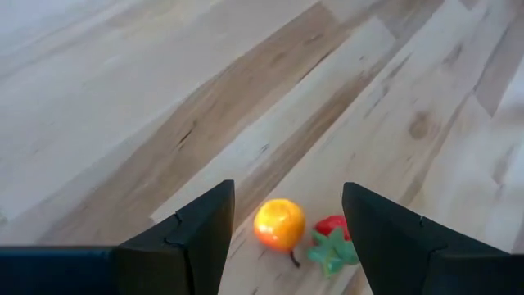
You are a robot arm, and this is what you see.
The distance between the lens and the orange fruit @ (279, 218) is 0.16 metres.
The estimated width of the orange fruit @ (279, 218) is 0.03 metres.
